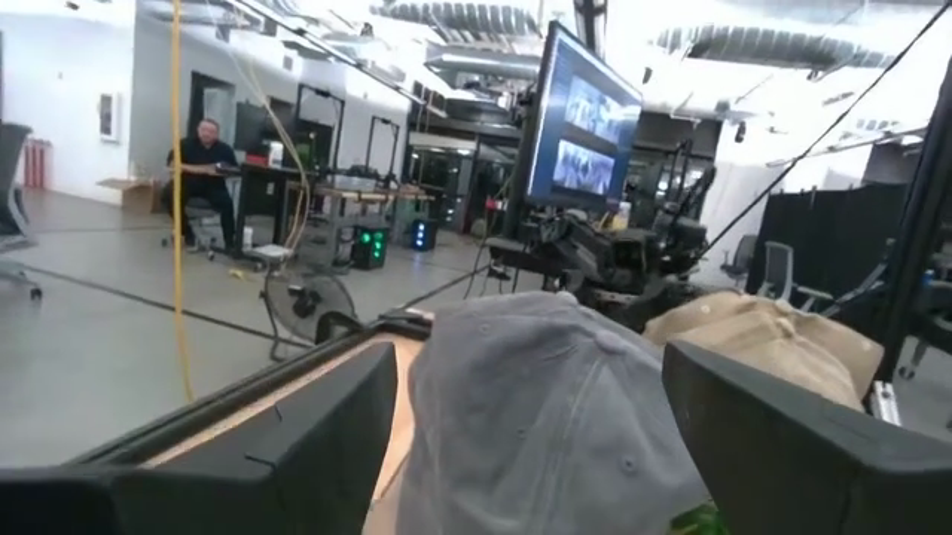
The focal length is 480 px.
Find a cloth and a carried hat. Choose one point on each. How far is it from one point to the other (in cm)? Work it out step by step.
Cloth: at (795, 344), depth ≈ 37.8 cm
Carried hat: at (551, 455), depth ≈ 22.7 cm
Difference across the image ≈ 21.7 cm
Depth difference = 37.8 − 22.7 = 15.1 cm
Straight-line distance = √(difference across the image² + depth difference²) = √(21.7² + 15.1²) = 26.4 cm
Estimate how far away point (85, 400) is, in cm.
202.2
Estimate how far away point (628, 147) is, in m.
1.750
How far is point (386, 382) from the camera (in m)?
0.098
